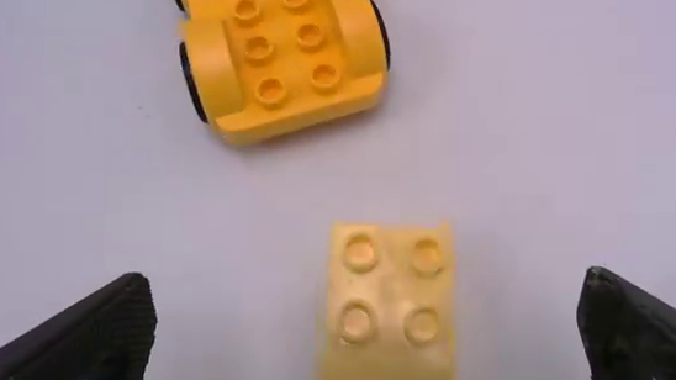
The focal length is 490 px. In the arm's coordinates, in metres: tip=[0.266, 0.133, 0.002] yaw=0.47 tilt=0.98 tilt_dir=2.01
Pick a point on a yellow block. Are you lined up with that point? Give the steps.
Yellow block: pixel (389, 363)
Going straight down, the gripper lands at: (362, 312)
Gap right in the image ≈ 0.006 m
Gap up in the image ≈ -0.011 m
Image right, in the arm's axes = (cos(yaw), sin(yaw)) = (cos(0.47), sin(0.47)) = (0.892, 0.453)
Image up, in the arm's axes = (-sin(yaw), cos(yaw)) = (-0.453, 0.892)
Move = gap right * image right + gap up * image up = 0.006 * (0.892, 0.453) + (-0.011) * (-0.453, 0.892) = (0.010, -0.007) m
Target = tip + move = (0.266, 0.133) + (0.010, -0.007) = (0.276, 0.126) m
Distance to move = sqrt(0.010^2 + (-0.007)^2) = 0.012 m
Lined up (within 0.02 m)? 0.012 < 0.02, so yes
